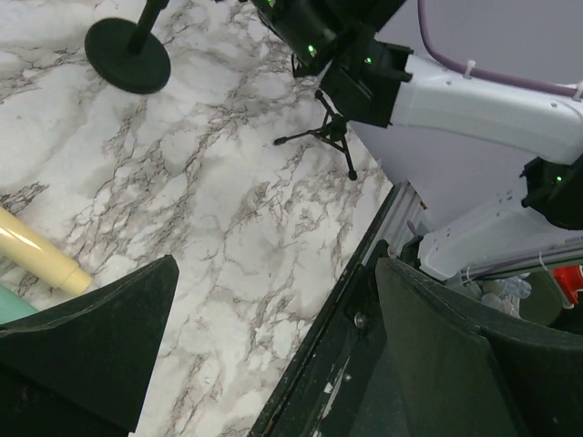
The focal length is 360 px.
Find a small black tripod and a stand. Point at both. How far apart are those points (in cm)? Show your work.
Small black tripod: pixel (332, 132), depth ≈ 64.7 cm
Stand: pixel (126, 55), depth ≈ 47.6 cm
Offset in the image plane ≈ 30.3 cm
Depth offset = 64.7 - 47.6 = 17.1 cm
Total distance = √(offset in the image plane² + depth offset²) = √(30.3² + 17.1²) = 34.8 cm
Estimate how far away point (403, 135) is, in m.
0.792
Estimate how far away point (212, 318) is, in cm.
46.1
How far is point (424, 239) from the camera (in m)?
0.613
